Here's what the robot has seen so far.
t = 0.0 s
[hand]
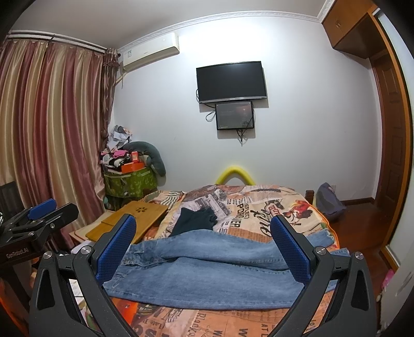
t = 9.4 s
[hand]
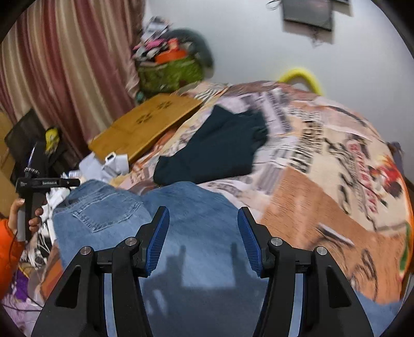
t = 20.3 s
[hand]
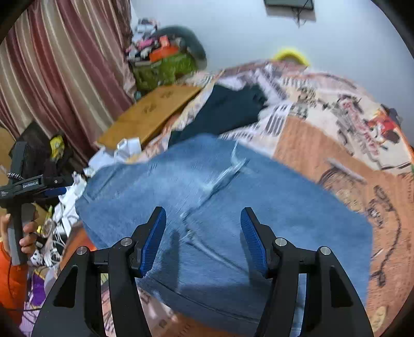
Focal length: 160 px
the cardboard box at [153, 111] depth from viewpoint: 662mm.
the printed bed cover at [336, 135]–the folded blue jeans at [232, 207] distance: 290mm.
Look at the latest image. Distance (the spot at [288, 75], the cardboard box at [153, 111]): 601mm.
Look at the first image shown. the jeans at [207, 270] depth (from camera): 361mm.
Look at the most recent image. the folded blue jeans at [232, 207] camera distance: 168mm.
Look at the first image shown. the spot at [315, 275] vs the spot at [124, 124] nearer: The spot at [315, 275].
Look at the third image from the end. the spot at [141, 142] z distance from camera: 1783mm.
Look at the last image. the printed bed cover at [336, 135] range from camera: 246mm.
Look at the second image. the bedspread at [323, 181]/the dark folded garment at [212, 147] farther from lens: The dark folded garment.
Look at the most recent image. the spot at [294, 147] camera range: 240mm.
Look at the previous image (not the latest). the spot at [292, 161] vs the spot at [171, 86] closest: The spot at [292, 161].
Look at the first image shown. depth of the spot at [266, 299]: 244mm.
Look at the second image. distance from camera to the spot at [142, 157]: 546mm.
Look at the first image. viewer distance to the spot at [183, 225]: 732mm.
